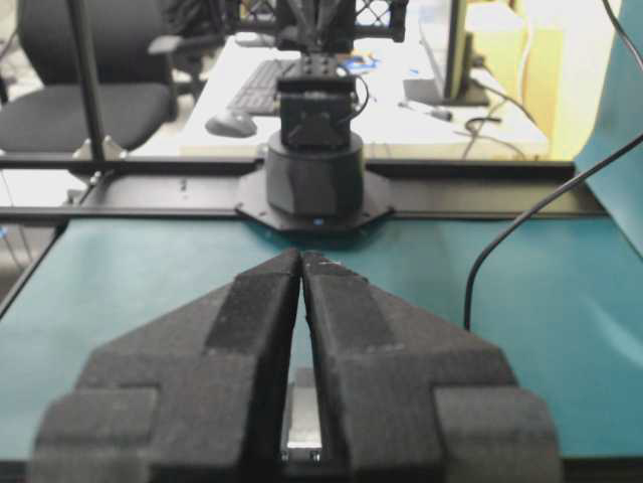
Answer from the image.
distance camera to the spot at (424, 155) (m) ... 1.090
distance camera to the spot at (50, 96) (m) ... 2.004
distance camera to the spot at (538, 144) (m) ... 1.109
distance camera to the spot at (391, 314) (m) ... 0.107
